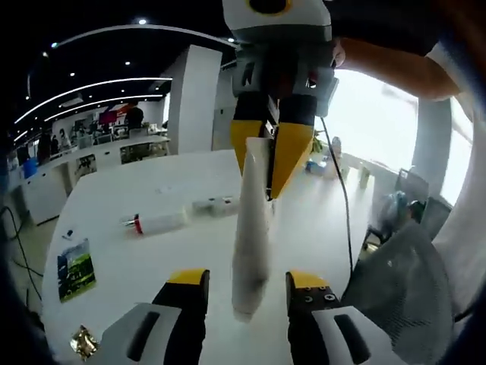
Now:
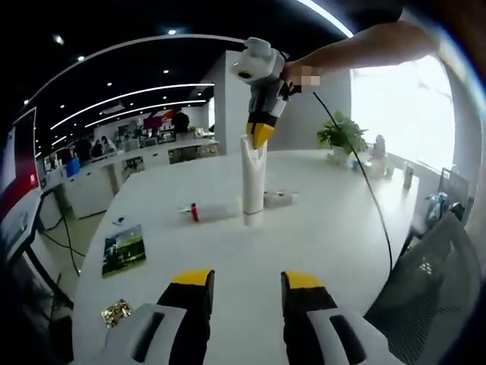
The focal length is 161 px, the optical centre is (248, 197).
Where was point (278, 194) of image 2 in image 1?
[224, 200]
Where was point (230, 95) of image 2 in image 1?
[187, 91]
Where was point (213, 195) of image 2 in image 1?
[159, 202]
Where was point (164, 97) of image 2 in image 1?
[122, 91]
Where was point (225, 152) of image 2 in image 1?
[177, 151]
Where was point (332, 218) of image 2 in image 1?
[284, 225]
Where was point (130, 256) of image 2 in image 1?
[81, 277]
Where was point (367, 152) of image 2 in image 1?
[322, 153]
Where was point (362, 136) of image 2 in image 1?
[317, 137]
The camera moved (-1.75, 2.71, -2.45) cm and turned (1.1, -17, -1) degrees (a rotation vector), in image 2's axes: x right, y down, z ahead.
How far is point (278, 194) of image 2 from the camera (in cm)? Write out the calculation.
In image 1: (224, 200)
Lens distortion: small
Without the rotation = (224, 200) rotated by (-1.1, 17, 1) degrees = (272, 203)
Parallax in y = 203 − 194 = 9 px, too small to triangulate
Estimated depth ≈ 45.9 cm
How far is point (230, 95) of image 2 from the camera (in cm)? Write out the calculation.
In image 1: (187, 91)
Lens distortion: too large to triangulate
Estimated depth ≈ 236.3 cm
